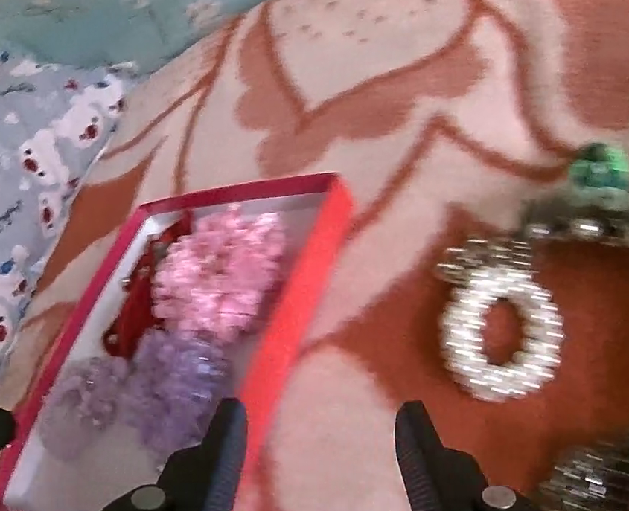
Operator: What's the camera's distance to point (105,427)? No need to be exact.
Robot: Approximately 268 mm
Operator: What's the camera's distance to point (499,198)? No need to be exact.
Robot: Approximately 245 mm
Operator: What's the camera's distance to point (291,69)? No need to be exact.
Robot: Approximately 407 mm
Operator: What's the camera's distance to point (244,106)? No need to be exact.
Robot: Approximately 417 mm
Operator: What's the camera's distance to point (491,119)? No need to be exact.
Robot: Approximately 278 mm
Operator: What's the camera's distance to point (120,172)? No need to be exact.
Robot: Approximately 502 mm
